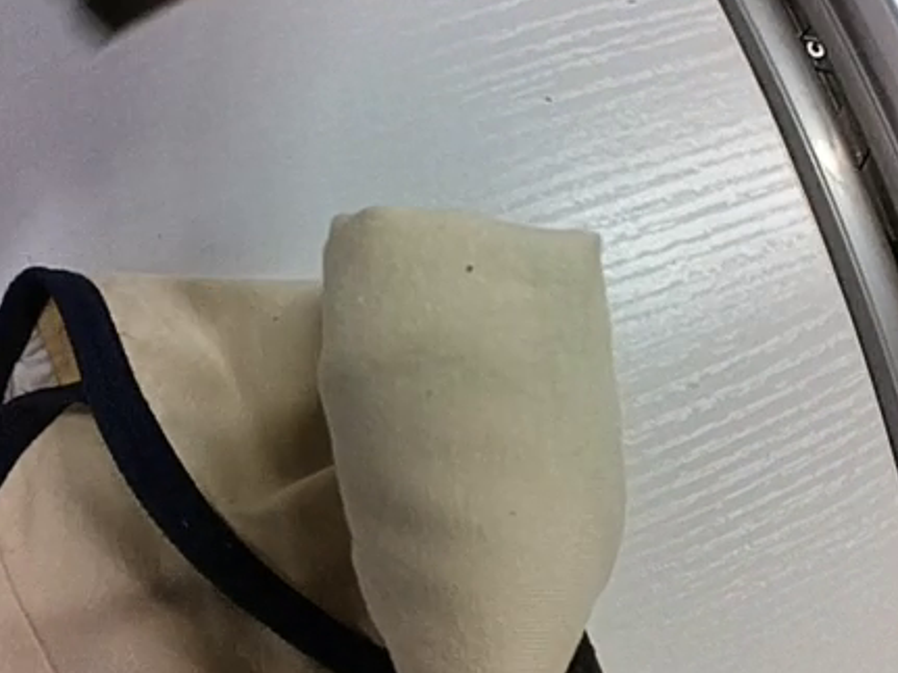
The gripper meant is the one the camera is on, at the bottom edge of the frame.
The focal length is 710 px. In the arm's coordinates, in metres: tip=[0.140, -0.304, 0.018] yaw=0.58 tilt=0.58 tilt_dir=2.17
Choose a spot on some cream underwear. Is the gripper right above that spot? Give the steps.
Cream underwear: pixel (453, 434)
Where the gripper would land: (497, 625)
Gap right in the image: about -0.004 m
Gap up in the image: about 0.035 m
Image right, in the arm's axes = (cos(yaw), sin(yaw)) = (cos(0.58), sin(0.58)) = (0.836, 0.548)
Image up, in the arm's axes = (-sin(yaw), cos(yaw)) = (-0.548, 0.836)
Move = gap right * image right + gap up * image up = -0.004 * (0.836, 0.548) + 0.035 * (-0.548, 0.836) = (-0.023, 0.027) m
Target = tip + move = (0.140, -0.304) + (-0.023, 0.027) = (0.117, -0.277) m
Length of the move = sqrt((-0.023)^2 + 0.027^2) = 0.035 m
Lined up (within 0.02 m)? 0.035 >= 0.02, so no
